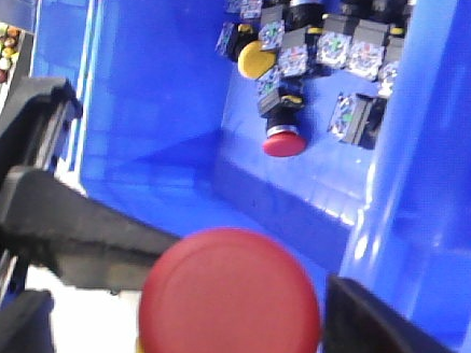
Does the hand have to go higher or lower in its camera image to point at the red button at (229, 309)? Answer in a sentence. Head up to aim at the red button at (229, 309).
